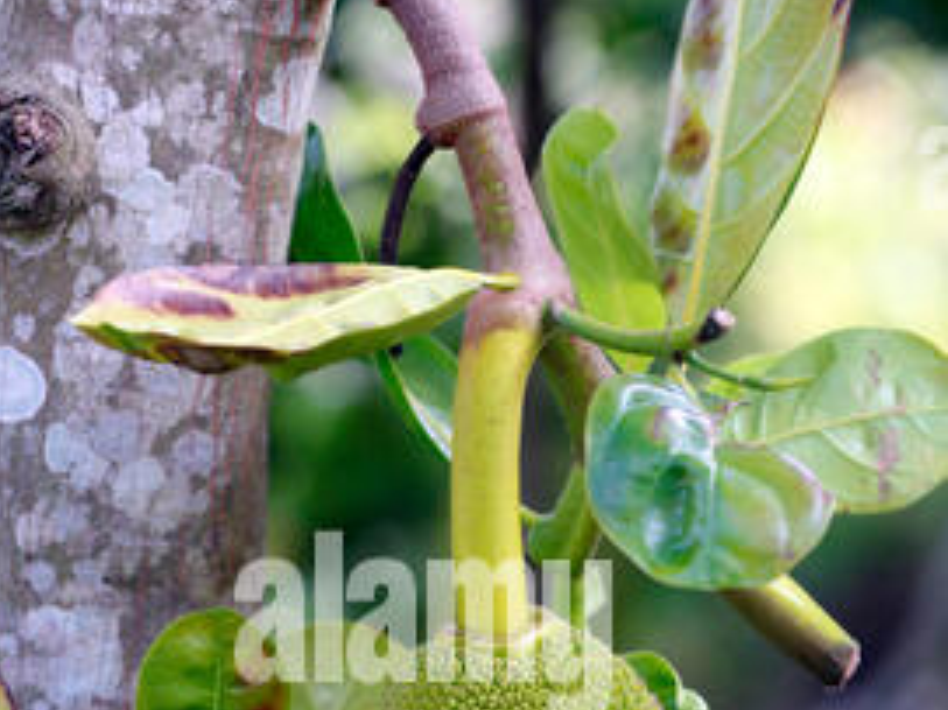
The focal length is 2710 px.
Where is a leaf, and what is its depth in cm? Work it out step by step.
Position in the image: (274, 313)
Opposite edges: (75, 323), (512, 288)
Apparent span = sqrt((512 - 75)^2 + (323 - 288)^2) = 438 px
Actual span ≈ 12.8 cm
Depth = focal length * actual span / apparent span = 2710 * 12.8 / 438 = 79.2 cm
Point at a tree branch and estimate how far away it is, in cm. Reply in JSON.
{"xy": [519, 222], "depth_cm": 88.9}
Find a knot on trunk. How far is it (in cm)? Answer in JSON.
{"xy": [12, 159], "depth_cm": 90.3}
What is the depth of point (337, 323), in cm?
79.1
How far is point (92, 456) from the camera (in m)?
0.941
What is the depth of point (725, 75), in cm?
86.8
